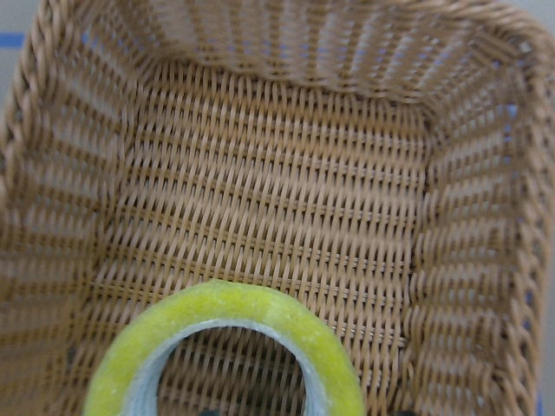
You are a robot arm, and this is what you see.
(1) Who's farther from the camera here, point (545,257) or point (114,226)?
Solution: point (114,226)
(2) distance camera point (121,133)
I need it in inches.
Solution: 9.0
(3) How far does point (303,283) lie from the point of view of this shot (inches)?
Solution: 8.8
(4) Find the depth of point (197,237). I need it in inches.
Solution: 8.9
